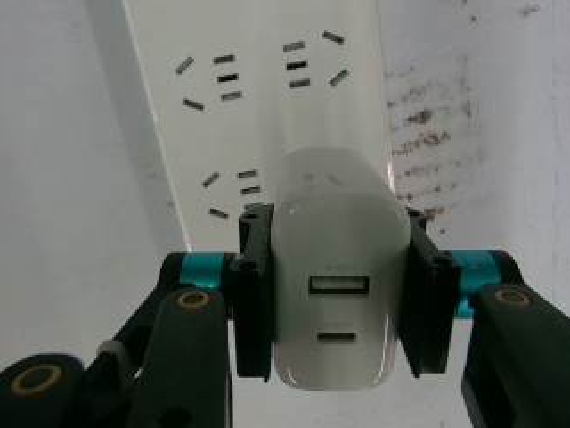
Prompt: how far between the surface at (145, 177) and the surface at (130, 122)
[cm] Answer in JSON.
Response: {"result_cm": 2.5}

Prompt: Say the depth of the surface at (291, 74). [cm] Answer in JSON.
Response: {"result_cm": 13.7}

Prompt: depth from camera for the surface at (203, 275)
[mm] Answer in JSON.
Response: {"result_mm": 86}

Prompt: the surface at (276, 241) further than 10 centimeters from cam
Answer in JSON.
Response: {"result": false}

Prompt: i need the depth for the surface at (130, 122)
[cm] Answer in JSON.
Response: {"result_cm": 16.7}

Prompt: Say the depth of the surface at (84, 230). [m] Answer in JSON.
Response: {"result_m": 0.182}

